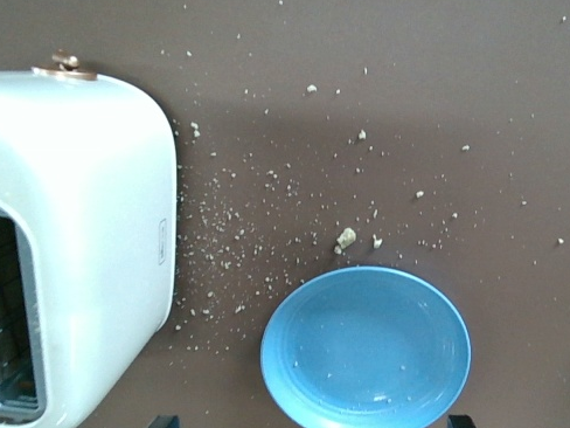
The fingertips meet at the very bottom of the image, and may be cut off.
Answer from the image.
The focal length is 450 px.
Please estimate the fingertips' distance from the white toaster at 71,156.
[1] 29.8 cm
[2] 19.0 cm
2
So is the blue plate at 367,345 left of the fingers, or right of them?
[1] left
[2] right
2
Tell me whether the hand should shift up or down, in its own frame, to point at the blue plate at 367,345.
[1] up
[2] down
2
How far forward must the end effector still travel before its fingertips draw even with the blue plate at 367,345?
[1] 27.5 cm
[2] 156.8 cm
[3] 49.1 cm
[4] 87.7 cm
1
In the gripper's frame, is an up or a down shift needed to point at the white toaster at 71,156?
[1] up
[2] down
1
